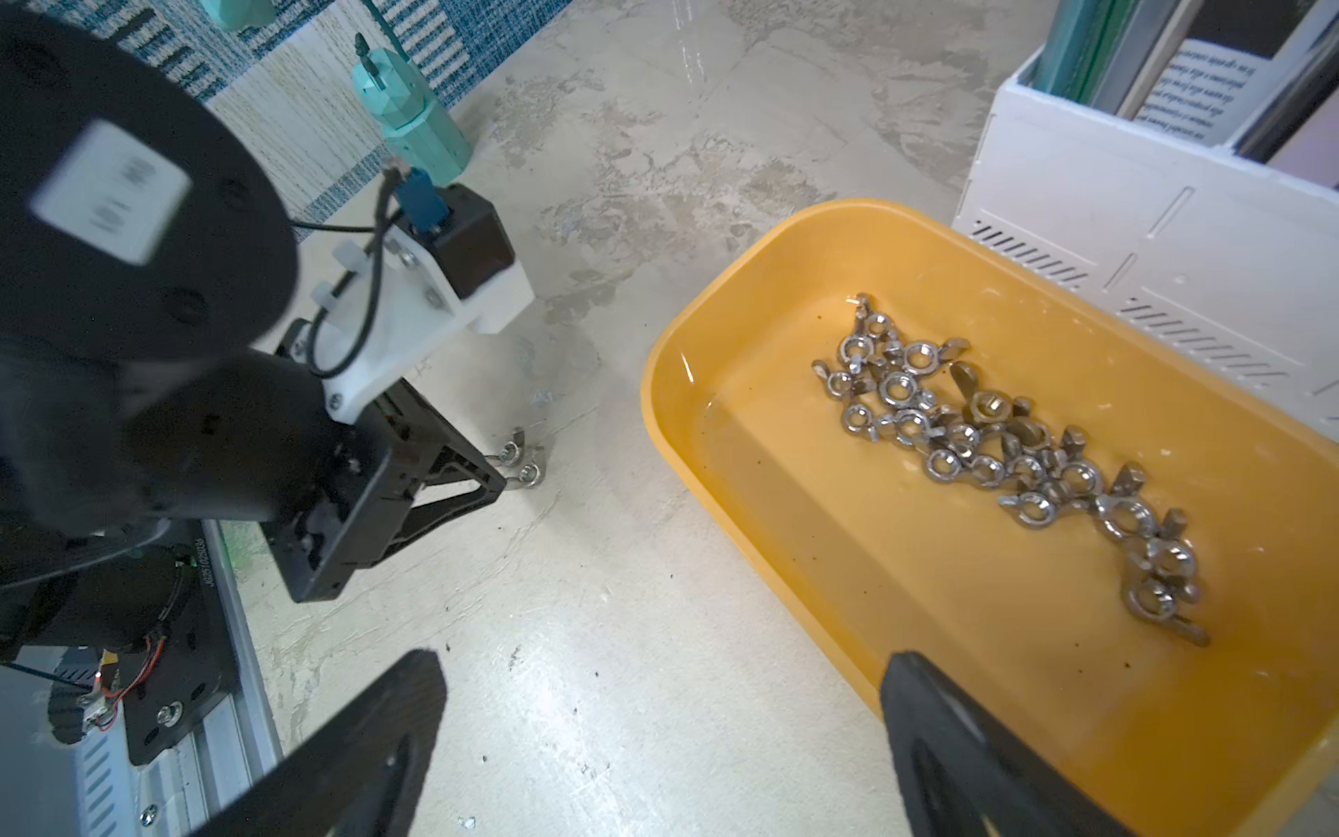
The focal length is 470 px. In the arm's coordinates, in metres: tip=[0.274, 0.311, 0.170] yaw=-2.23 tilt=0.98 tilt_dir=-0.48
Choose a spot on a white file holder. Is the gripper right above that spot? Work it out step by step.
White file holder: at (1131, 240)
Going straight down, the gripper lands at: (742, 685)
Error right in the image ≈ 0.193 m
Error up in the image ≈ 0.167 m
Image right, in the arm's axes = (cos(yaw), sin(yaw)) = (cos(-2.23), sin(-2.23)) = (-0.612, -0.790)
Image up, in the arm's axes = (-sin(yaw), cos(yaw)) = (0.790, -0.612)
Move = error right × image right + error up × image up = 0.193 × (-0.612, -0.790) + 0.167 × (0.790, -0.612) = (0.014, -0.255) m
Target = tip + move = (0.274, 0.311) + (0.014, -0.255) = (0.288, 0.056) m
Length of the move = √(0.014² + (-0.255)²) = 0.255 m
Lined up (within 0.02 m)? 0.255 ≥ 0.02, so no
